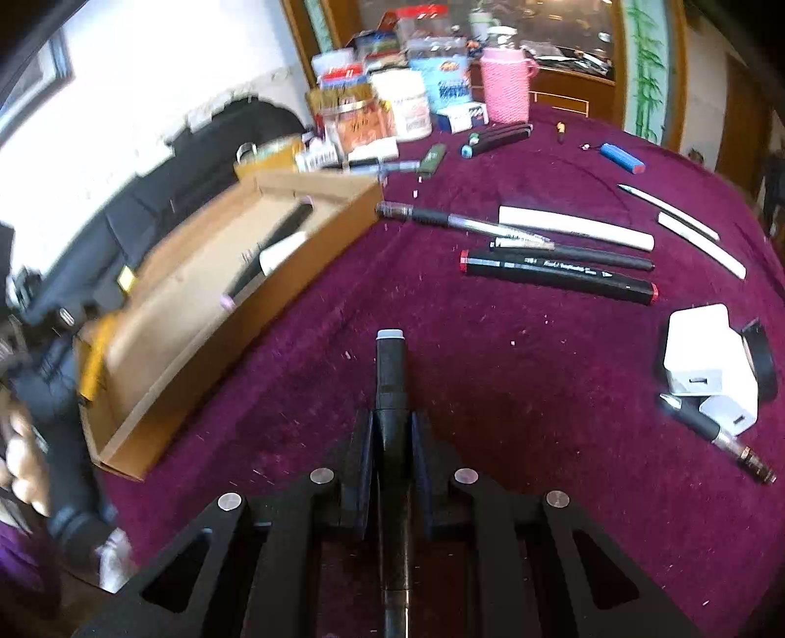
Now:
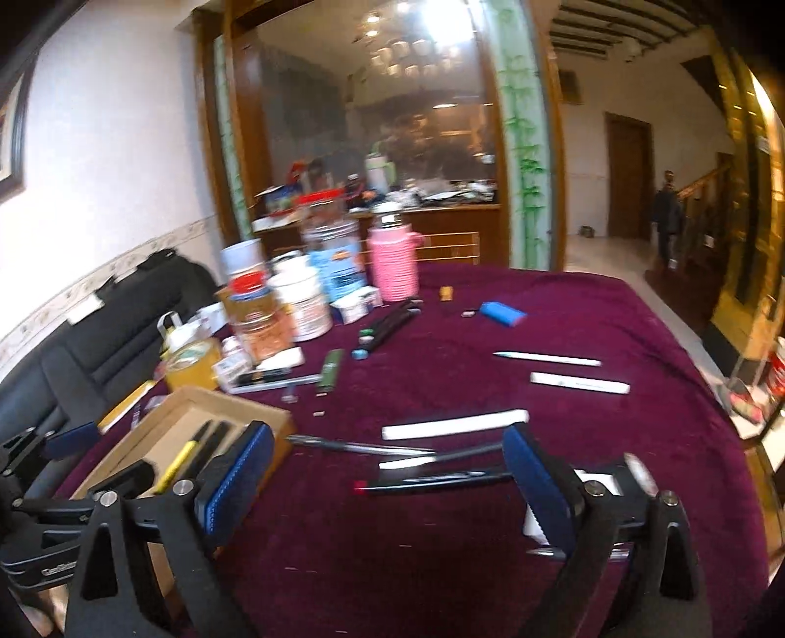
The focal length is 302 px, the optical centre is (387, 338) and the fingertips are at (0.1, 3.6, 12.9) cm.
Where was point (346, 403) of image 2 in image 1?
[447, 186]
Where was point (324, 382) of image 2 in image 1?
[422, 169]
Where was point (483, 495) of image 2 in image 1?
[606, 309]
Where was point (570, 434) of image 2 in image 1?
[697, 286]
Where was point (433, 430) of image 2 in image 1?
[548, 223]
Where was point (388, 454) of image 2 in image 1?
[493, 233]
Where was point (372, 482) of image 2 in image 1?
[472, 253]
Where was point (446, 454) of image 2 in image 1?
[563, 247]
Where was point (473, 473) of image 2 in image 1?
[601, 275]
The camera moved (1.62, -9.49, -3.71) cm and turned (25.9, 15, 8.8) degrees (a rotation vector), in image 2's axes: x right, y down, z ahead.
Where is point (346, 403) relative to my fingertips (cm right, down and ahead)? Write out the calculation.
In image 1: (447, 186)
Lens distortion: too large to triangulate
Depth ≈ 35.1 cm
Right of the camera ≈ -4.9 cm
Down from the camera ≈ 7.7 cm
From the fingertips = (right, down, depth) - fingertips = (-4.9, 7.7, 35.1) - (0.1, 3.6, 12.9) = (-5.0, 4.1, 22.2) cm
Is that point where the fingertips would close? no
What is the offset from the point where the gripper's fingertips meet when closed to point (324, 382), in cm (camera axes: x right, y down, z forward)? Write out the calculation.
In image 1: (422, 169)
Lens distortion: too large to triangulate
Depth ≈ 37.9 cm
Right of the camera ≈ -8.1 cm
Down from the camera ≈ 5.6 cm
From the fingertips = (right, down, depth) - fingertips = (-8.1, 5.6, 37.9) - (0.1, 3.6, 12.9) = (-8.2, 2.0, 25.0) cm
Is that point where the fingertips would close? no
